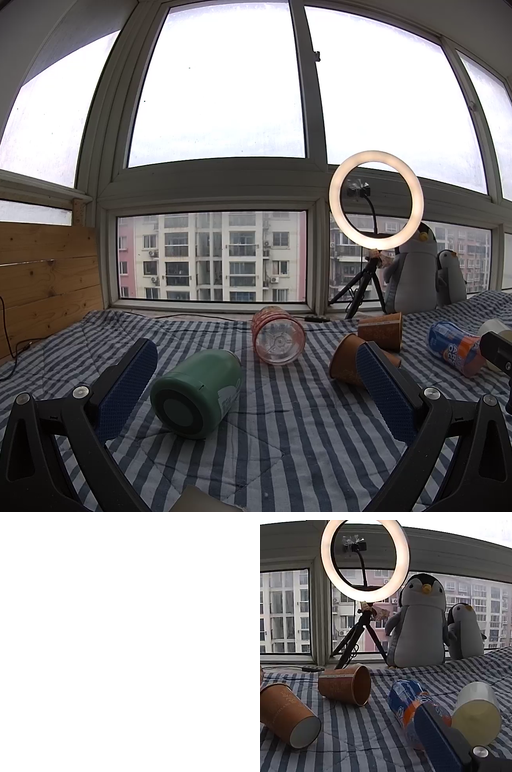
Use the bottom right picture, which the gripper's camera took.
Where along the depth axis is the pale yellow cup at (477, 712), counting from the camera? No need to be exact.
267 mm
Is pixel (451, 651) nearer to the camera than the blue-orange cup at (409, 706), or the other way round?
The blue-orange cup at (409, 706)
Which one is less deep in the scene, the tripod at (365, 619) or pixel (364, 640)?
The tripod at (365, 619)
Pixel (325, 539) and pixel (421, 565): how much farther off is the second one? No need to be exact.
162 mm
